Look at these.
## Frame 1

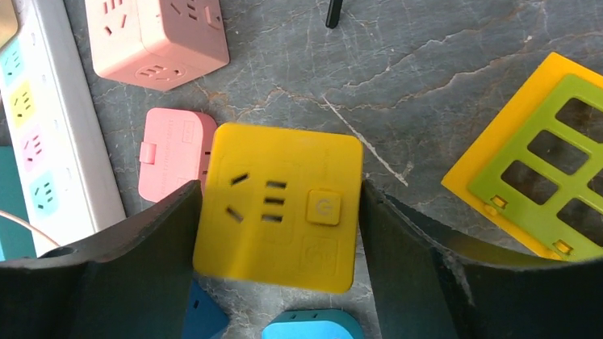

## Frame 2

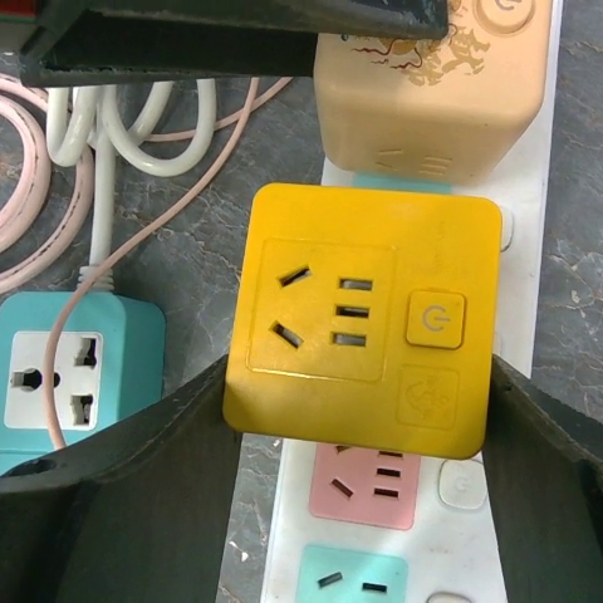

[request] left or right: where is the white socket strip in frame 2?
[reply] Right
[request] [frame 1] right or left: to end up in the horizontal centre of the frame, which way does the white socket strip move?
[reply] Right
